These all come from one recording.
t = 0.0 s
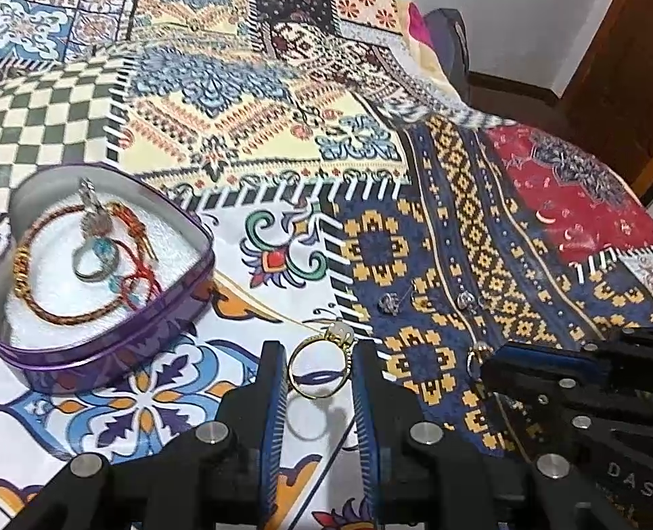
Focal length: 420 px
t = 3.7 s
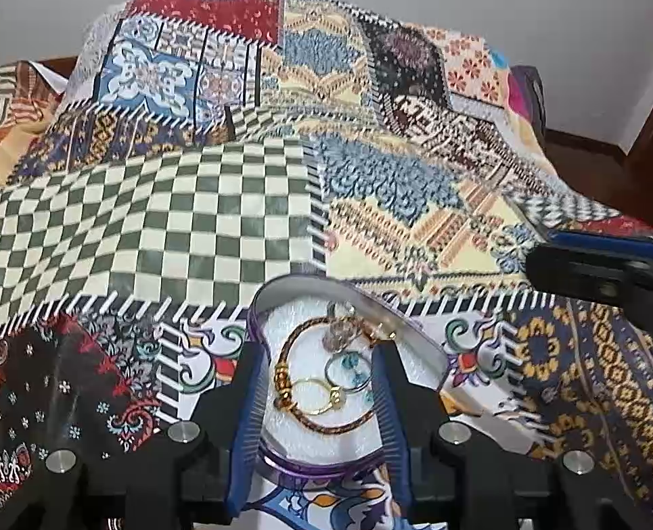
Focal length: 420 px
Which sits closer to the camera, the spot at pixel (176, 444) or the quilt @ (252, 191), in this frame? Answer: The spot at pixel (176, 444) and the quilt @ (252, 191) differ in depth, and the closer of them is the spot at pixel (176, 444).
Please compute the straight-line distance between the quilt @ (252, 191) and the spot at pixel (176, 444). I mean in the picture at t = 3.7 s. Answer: Taking depth into account, the quilt @ (252, 191) and the spot at pixel (176, 444) are 20.2 cm apart.
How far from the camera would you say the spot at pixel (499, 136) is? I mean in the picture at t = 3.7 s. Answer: The distance from the camera to the spot at pixel (499, 136) comes out to 62.5 cm.
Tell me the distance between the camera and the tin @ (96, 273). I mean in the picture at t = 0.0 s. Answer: Along the camera's viewing axis, the tin @ (96, 273) is 15.0 cm out.
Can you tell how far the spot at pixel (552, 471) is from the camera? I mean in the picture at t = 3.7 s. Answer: The spot at pixel (552, 471) appears at a camera distance of 6.6 cm.
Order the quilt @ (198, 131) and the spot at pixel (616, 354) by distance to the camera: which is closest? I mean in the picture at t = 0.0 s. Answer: Of the quilt @ (198, 131) and the spot at pixel (616, 354), the lower depth value goes to the spot at pixel (616, 354).
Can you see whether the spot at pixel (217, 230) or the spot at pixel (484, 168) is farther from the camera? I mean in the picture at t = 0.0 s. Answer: Between the spot at pixel (484, 168) and the spot at pixel (217, 230), the one that lies farther from the camera is the spot at pixel (484, 168).
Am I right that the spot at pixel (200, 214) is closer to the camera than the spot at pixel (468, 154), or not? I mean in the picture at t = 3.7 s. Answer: yes
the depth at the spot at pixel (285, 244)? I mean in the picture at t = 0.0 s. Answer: As far as I can tell, the spot at pixel (285, 244) is 21.6 cm from the camera.
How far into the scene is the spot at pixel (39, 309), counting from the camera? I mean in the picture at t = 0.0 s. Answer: Measured from the camera, the spot at pixel (39, 309) is 13.0 cm away.
